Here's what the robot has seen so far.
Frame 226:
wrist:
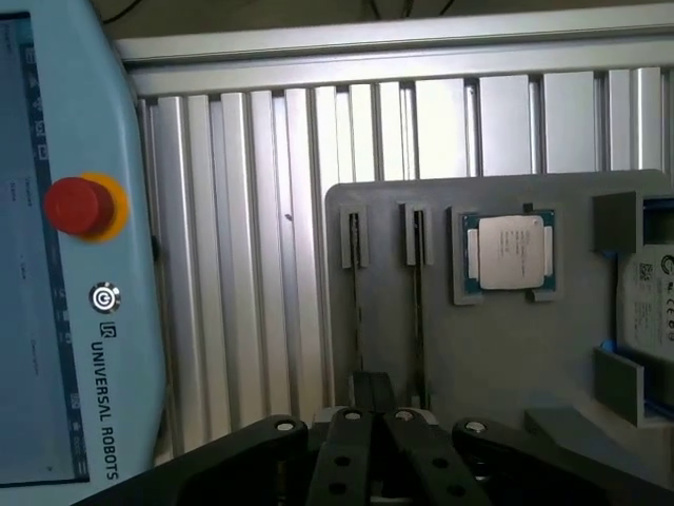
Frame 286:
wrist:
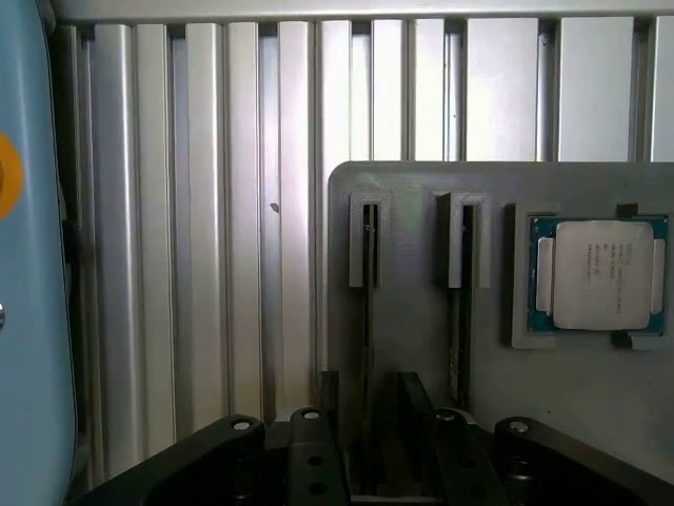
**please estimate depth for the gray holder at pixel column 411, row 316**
17.4 centimetres

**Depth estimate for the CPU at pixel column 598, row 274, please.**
15.8 centimetres

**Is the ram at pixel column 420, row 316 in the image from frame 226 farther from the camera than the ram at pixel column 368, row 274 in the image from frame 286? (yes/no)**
yes

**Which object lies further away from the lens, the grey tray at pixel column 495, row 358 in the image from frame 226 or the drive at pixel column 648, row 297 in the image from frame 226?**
the grey tray

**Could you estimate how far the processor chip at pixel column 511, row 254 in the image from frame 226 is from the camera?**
23.8 centimetres

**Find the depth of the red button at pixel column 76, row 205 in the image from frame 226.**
20.2 centimetres

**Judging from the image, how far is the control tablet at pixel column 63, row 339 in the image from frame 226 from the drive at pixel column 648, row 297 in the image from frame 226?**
32.2 centimetres

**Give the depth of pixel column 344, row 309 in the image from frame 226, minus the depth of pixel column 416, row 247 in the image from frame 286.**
8.4 centimetres

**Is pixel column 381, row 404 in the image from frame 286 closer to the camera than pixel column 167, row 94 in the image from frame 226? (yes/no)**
yes

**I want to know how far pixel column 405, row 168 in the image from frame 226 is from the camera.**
25.8 centimetres

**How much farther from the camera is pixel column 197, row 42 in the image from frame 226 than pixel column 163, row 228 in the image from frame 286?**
7.1 centimetres

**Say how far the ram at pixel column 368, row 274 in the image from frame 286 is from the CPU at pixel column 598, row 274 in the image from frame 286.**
8.9 centimetres

